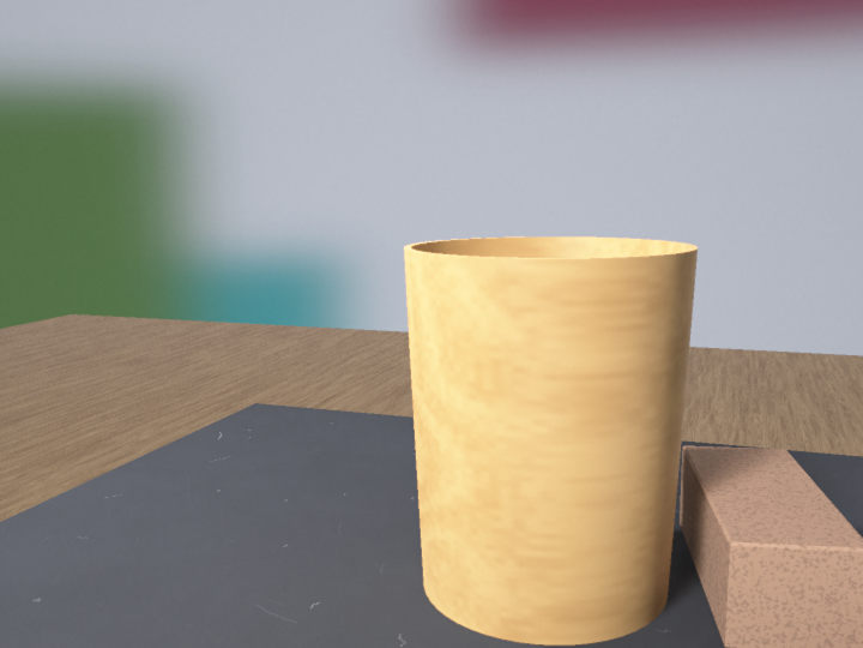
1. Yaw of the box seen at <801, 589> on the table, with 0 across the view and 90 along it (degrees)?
Approx. 82°.
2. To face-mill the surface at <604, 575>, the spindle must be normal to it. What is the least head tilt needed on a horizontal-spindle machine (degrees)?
Approx. 3°.
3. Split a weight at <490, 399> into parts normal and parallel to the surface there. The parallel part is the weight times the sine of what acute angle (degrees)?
Approx. 88°.
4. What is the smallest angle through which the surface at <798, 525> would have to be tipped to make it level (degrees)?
Approx. 0°.
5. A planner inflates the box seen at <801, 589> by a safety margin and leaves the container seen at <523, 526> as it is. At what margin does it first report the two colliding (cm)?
Approx. 1.0 centimetres.
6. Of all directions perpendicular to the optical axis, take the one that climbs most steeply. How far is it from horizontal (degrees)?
Approx. 81°.
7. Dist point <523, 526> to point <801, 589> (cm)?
Approx. 7.6 centimetres.
